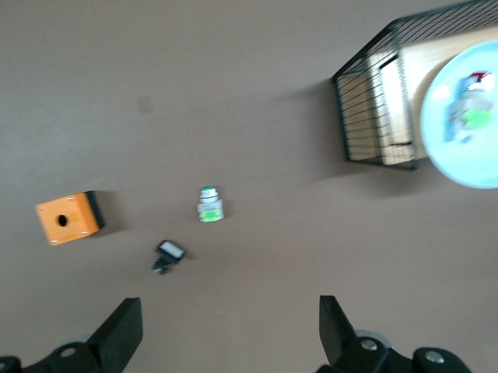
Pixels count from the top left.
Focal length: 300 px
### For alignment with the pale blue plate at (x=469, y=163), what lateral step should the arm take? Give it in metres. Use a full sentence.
Measured sideways from the fingers, the position of the pale blue plate at (x=469, y=163) is 0.301 m to the right.

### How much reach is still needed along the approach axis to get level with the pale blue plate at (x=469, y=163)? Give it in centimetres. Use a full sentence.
The along-axis distance from the fingertips to the pale blue plate at (x=469, y=163) works out to 24.3 cm.

